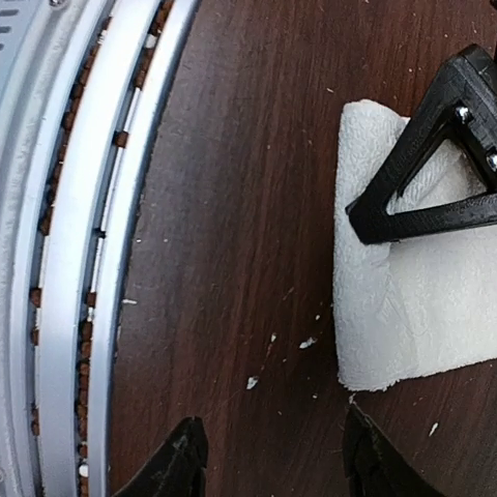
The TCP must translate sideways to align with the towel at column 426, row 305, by 0.07m right.
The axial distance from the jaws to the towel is 0.07m.
